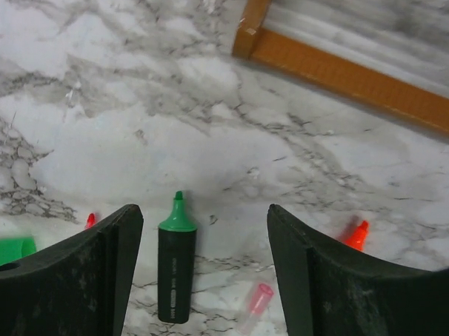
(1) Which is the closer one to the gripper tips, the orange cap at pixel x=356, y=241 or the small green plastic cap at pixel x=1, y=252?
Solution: orange cap
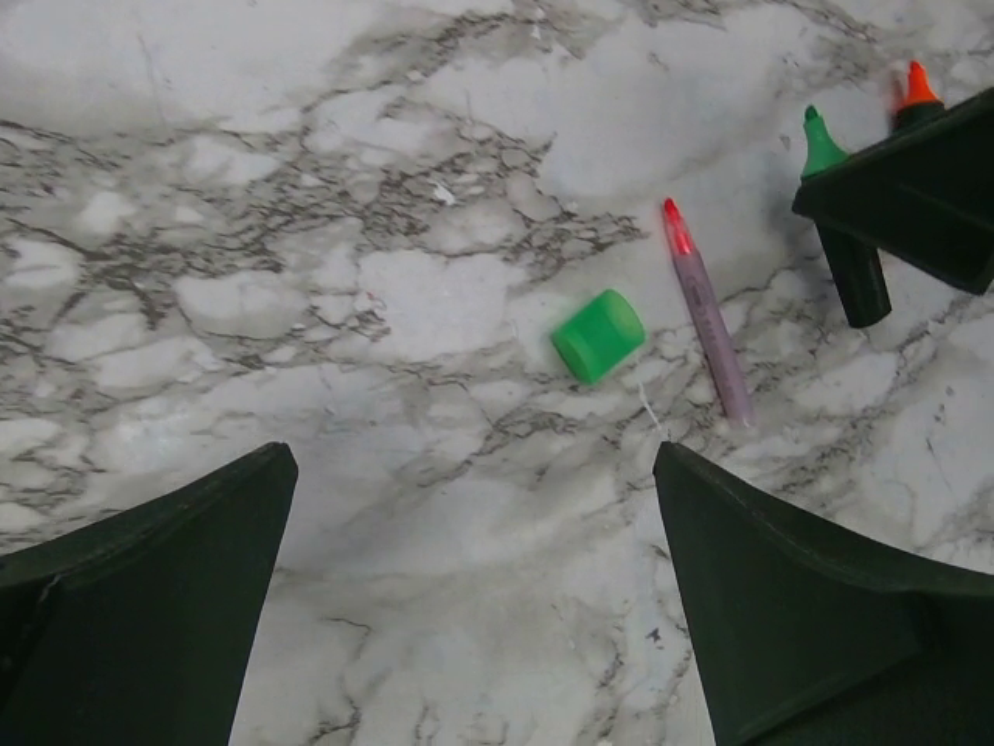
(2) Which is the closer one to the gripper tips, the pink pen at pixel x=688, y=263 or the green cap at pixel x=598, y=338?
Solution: green cap
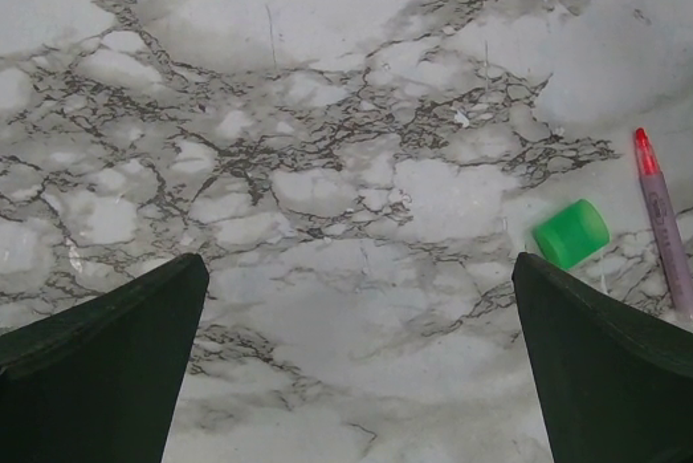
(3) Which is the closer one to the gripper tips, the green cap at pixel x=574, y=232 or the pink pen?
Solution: green cap
